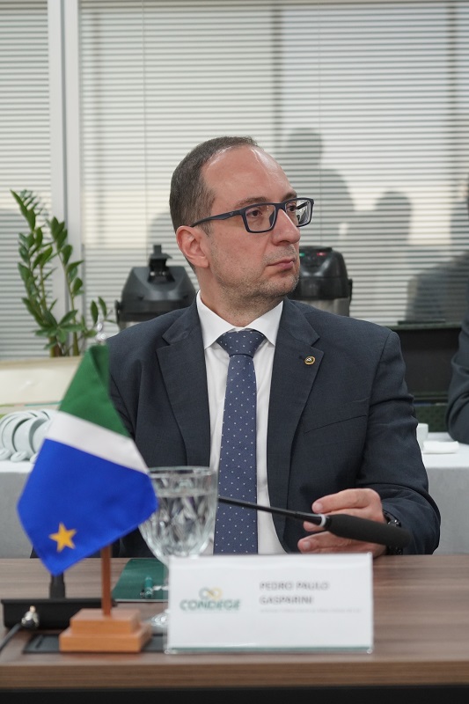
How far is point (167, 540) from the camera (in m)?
2.207
